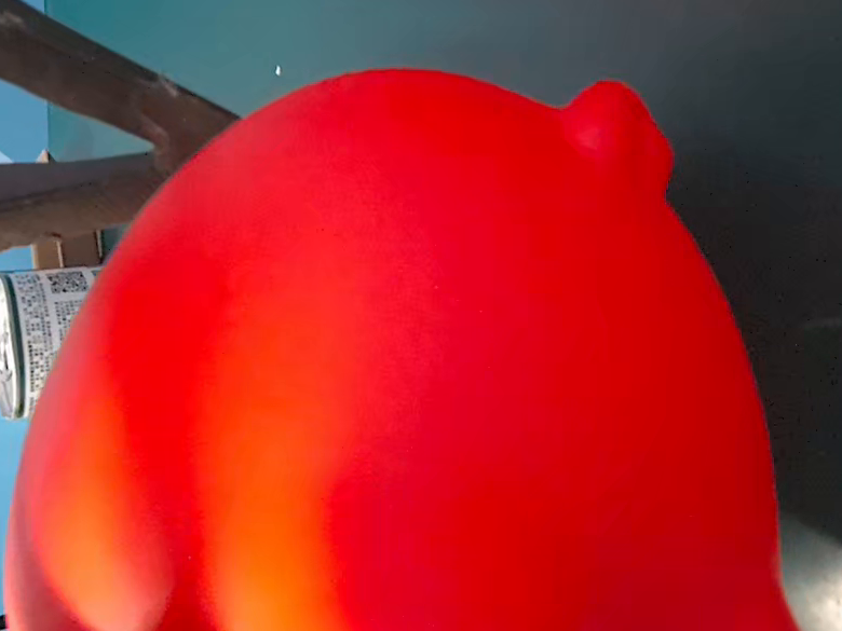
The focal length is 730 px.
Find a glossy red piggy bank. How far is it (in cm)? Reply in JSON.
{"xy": [392, 499], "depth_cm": 6.6}
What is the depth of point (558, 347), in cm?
7.2
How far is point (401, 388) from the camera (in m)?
0.069
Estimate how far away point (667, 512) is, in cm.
7.2
